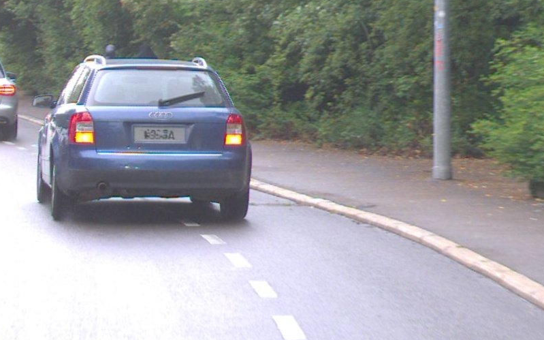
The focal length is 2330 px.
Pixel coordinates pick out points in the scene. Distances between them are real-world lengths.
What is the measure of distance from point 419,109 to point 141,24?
47.0 ft

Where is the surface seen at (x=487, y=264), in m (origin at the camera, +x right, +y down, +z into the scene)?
(1.46, 0.63, 15.82)

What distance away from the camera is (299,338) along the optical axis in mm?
12223

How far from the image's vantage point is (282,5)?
3978 centimetres

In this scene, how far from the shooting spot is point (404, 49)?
3555cm

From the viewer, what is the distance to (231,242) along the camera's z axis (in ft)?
60.3

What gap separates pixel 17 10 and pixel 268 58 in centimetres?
2688

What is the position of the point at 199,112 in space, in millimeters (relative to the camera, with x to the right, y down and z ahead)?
(-608, -476, 19523)

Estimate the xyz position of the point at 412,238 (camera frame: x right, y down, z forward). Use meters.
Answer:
(1.15, 0.55, 19.02)

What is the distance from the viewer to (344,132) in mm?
36058

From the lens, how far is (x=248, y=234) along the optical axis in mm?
19222

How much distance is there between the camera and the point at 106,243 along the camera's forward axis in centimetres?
1822

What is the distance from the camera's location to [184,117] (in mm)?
19456

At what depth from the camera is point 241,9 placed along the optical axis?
40881mm
